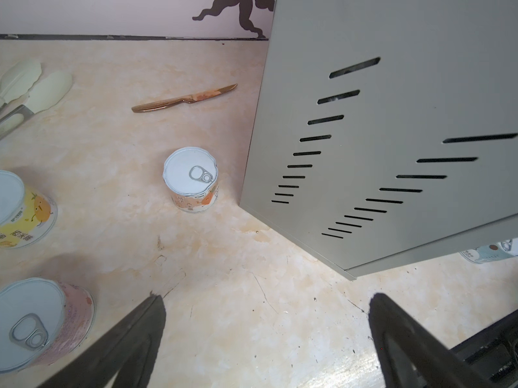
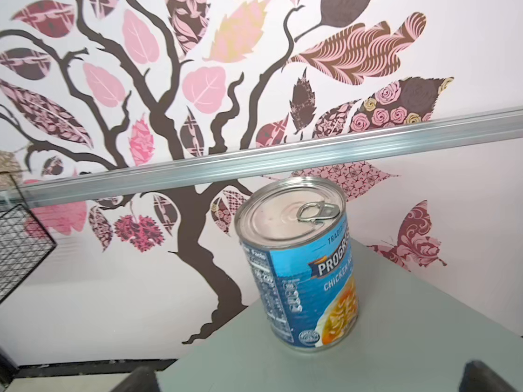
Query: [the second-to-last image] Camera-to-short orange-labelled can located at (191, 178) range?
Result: 30 centimetres.
